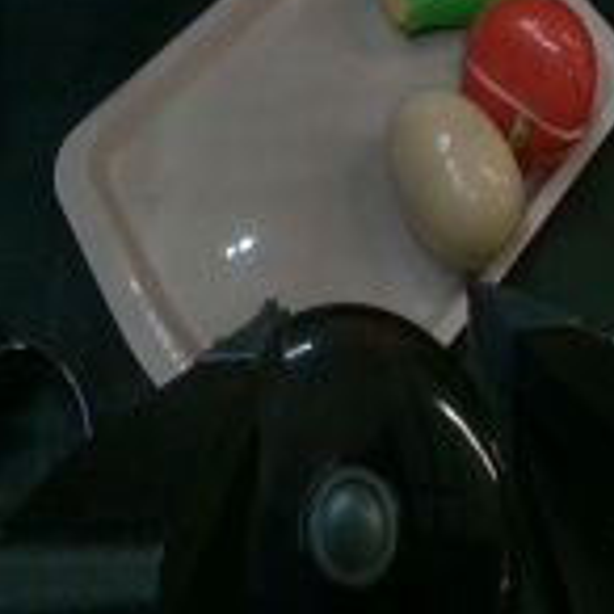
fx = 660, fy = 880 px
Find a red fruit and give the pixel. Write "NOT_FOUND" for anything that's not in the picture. (527, 69)
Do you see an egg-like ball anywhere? Yes.
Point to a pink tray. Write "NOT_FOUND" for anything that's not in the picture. (229, 166)
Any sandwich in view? No.
